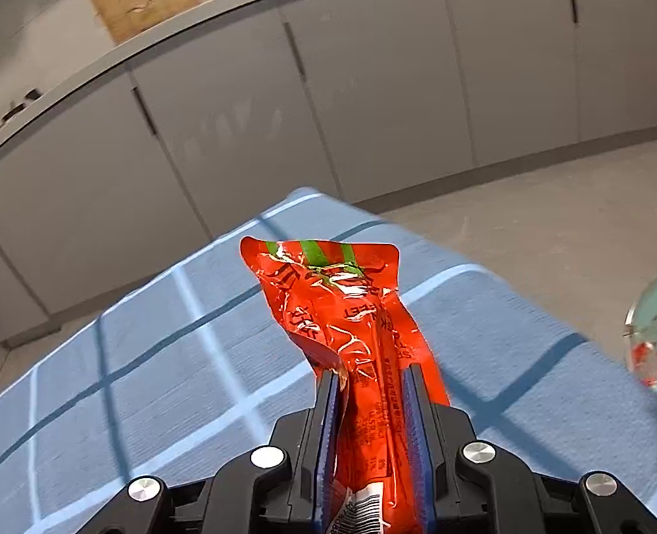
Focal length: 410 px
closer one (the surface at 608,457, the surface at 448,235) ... surface at 608,457
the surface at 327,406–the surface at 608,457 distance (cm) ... 16
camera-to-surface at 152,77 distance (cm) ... 92
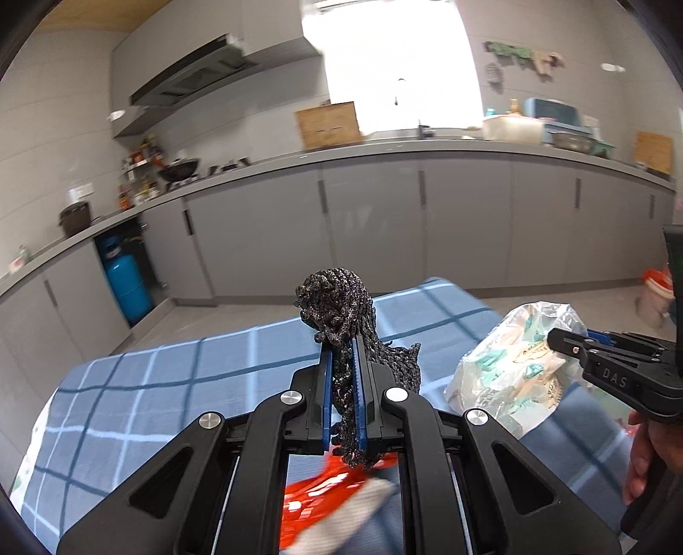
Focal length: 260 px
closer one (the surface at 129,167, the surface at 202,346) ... surface at 202,346
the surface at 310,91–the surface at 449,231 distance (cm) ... 123
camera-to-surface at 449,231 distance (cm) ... 109
